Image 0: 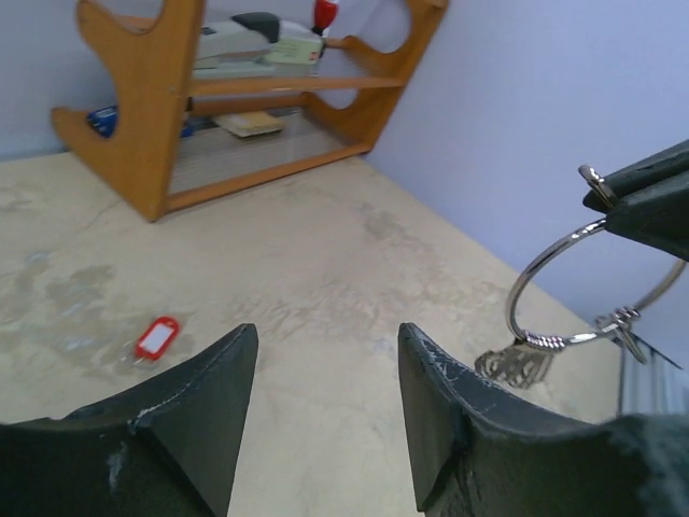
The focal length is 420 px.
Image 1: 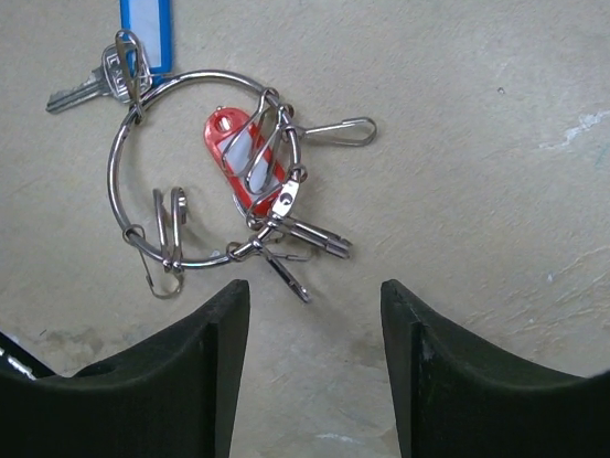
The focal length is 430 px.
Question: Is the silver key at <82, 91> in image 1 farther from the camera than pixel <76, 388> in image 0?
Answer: no

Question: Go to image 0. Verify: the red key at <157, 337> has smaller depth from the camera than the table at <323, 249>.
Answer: yes

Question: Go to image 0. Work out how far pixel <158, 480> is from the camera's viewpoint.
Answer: 71 mm

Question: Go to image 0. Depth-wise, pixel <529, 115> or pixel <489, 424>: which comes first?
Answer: pixel <489, 424>

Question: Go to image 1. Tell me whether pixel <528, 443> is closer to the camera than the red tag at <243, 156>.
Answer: yes

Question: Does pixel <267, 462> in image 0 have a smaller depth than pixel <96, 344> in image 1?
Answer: no

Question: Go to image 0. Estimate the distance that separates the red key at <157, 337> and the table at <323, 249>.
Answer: 243 mm

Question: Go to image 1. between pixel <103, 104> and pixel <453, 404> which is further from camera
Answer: pixel <103, 104>

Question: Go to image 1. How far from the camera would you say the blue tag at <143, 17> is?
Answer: 185 mm

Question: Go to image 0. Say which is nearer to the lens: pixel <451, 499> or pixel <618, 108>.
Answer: pixel <451, 499>

